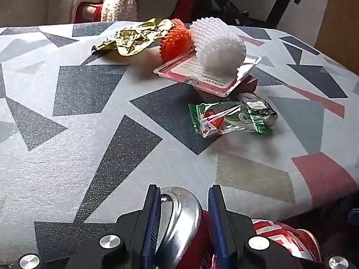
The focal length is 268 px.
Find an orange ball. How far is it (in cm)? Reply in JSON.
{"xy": [178, 38], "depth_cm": 41.2}
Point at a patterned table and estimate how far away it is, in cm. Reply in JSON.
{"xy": [10, 138], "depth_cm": 26.1}
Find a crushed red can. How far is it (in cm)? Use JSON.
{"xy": [184, 251], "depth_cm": 9.0}
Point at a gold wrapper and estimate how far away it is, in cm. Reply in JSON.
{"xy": [128, 40], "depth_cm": 43.3}
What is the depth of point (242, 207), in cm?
23.7
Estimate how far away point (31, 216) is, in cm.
19.3
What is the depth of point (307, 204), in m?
0.253
